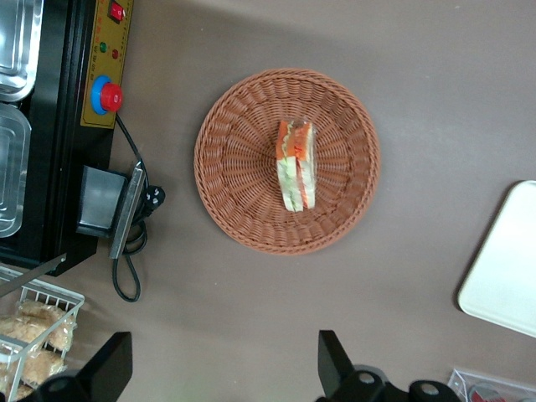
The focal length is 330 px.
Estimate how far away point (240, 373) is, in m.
0.635
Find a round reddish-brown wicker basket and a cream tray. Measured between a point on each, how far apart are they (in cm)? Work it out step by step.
Round reddish-brown wicker basket: pixel (226, 167), depth ~ 55.3 cm
Cream tray: pixel (507, 260), depth ~ 58.4 cm
Difference across the image ~ 52.8 cm
Depth difference = 58.4 - 55.3 = 3.1 cm
Straight-line distance = sqrt(difference across the image**2 + depth difference**2) = sqrt(52.8**2 + 3.1**2) = 52.9 cm
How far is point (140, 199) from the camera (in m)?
0.555
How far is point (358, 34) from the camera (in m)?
0.525
